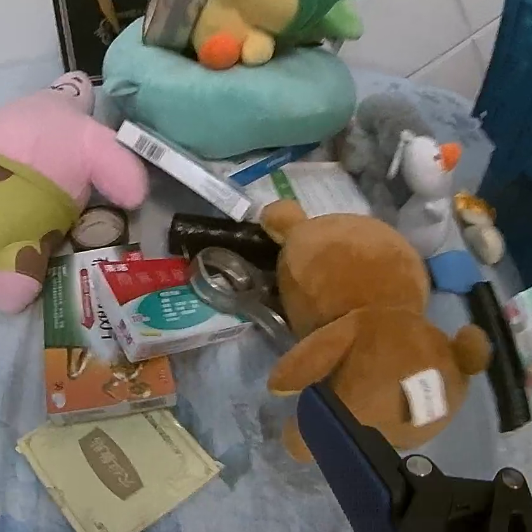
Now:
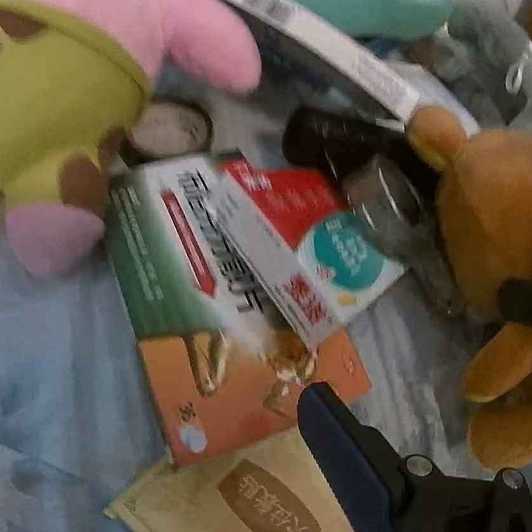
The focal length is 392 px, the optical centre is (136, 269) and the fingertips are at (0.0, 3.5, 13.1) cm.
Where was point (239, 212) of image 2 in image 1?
[101, 285]
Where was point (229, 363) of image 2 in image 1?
[88, 365]
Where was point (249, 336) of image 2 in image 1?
[104, 352]
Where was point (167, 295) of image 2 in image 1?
[65, 326]
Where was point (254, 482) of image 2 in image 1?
[101, 443]
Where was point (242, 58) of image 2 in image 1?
[130, 187]
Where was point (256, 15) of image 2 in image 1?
[143, 155]
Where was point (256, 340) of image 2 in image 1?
[107, 355]
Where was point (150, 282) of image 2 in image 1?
[59, 318]
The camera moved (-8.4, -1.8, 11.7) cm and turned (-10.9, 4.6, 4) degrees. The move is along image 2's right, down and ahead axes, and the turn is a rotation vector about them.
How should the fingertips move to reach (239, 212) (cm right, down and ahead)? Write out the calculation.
Same point in image 1: (101, 285)
Lens distortion: small
Without the rotation = (101, 285) rotated by (10.9, -4.6, -4) degrees = (67, 213)
Parallax in x = 67 - 239 = -172 px
Pixels from centre = 67 - 136 = -69 px
Depth = (focal length * move right - pixels from centre * move ahead) / parallax = (392 * (-8.4) - (-69) * 11.7) / (-172) = (-3292.8 - (-807.3)) / (-172) = -2485.5 / (-172) = 14.5 cm
Right of the camera = (x - centre x) * depth / focal length = (239 - 136) * 14.5 / 392 = 3.8 cm
Down from the camera = (y - centre y) * depth / focal length = (212 - 269) * 14.5 / 392 = -2.1 cm
Offset = (right, down, depth) - fingertips = (3.8, -2.1, 14.5) - (0.0, 3.5, 13.1) = (3.8, -5.6, 1.4) cm
Between the fingers? no
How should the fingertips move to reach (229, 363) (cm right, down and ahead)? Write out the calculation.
Same point in image 1: (88, 365)
Lens distortion: small
Without the rotation = (88, 365) rotated by (10.9, -4.6, -4) degrees = (62, 293)
Parallax in x = 62 - 229 = -167 px
Pixels from centre = 62 - 136 = -74 px
Depth = (focal length * move right - pixels from centre * move ahead) / parallax = (392 * (-8.4) - (-74) * 11.7) / (-167) = (-3292.8 - (-865.8)) / (-167) = -2427 / (-167) = 14.5 cm
Right of the camera ≈ 3.6 cm
Down from the camera ≈ 3.6 cm
Offset = (right, down, depth) - fingertips = (3.6, 3.6, 14.5) - (0.0, 3.5, 13.1) = (3.6, 0.1, 1.4) cm
Between the fingers? maybe
